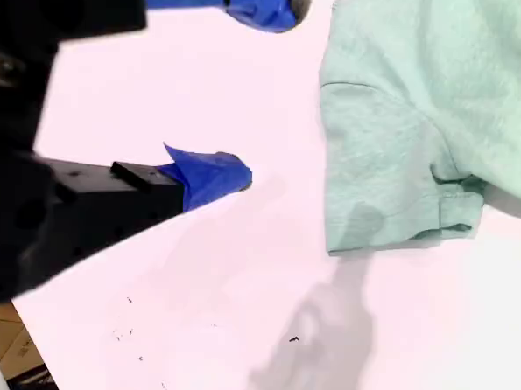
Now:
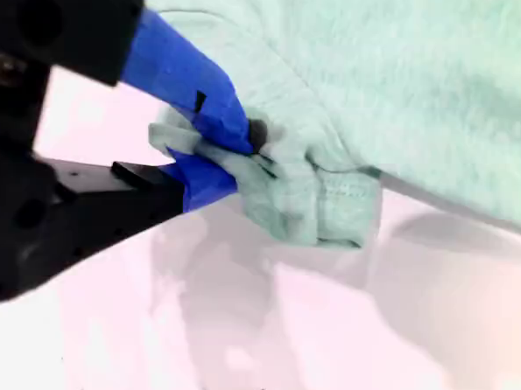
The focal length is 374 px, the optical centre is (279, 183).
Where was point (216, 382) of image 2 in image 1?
[243, 333]
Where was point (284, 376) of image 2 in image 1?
[300, 319]
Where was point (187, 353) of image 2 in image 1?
[225, 310]
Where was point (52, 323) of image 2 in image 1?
[117, 293]
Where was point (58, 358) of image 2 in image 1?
[109, 325]
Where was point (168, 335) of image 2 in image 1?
[213, 296]
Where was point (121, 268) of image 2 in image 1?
[190, 243]
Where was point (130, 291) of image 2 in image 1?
[192, 261]
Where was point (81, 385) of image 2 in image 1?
[121, 350]
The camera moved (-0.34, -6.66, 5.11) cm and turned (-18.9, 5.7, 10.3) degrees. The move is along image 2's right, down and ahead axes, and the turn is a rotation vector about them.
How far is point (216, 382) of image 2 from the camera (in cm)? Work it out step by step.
Match in image 1: (243, 333)
Lens distortion: too large to triangulate
Depth by eye ≈ 15.3 cm
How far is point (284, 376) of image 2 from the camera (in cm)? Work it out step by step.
Match in image 1: (300, 319)
Lens distortion: too large to triangulate
Depth by eye ≈ 13.4 cm
